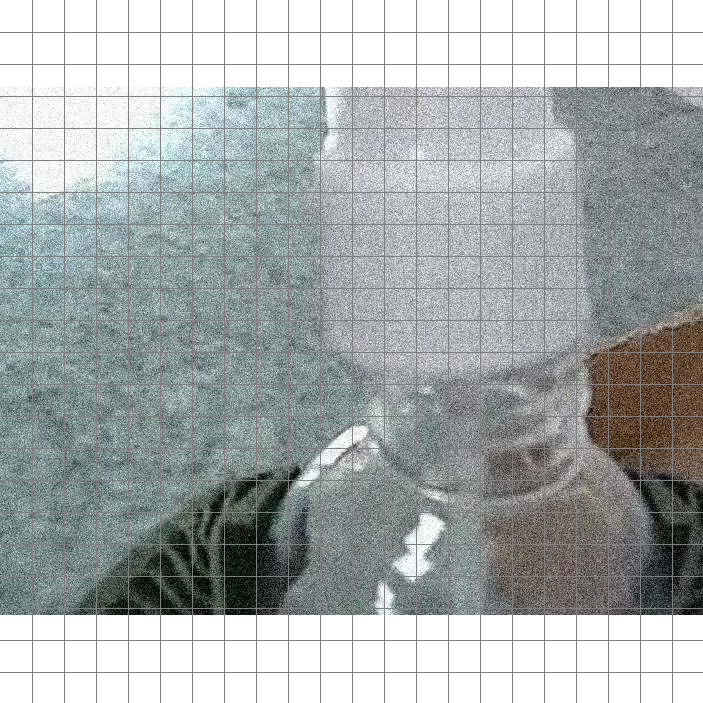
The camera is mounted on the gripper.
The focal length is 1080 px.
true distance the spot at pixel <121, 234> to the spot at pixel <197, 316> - 2 inches
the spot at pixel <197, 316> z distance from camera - 14 inches
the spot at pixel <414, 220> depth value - 4 inches
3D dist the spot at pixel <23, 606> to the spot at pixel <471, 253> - 8 inches
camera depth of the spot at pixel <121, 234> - 14 inches
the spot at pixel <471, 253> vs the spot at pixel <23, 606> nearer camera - the spot at pixel <471, 253>
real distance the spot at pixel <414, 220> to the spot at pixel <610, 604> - 2 inches
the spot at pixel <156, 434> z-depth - 12 inches
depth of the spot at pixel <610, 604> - 4 inches
